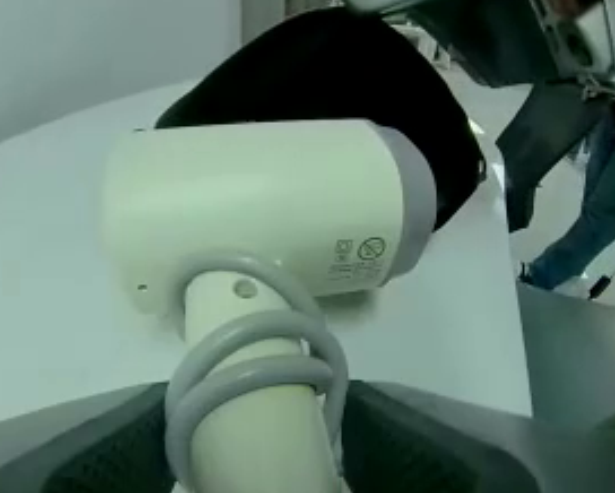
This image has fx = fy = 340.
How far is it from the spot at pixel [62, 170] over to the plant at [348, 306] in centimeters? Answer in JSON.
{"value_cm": null}
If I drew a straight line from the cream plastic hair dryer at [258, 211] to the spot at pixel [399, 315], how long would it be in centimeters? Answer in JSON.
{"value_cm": 12.8}
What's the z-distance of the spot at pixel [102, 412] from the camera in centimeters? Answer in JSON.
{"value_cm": 6.4}
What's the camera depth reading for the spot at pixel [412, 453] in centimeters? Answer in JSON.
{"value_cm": 6.8}
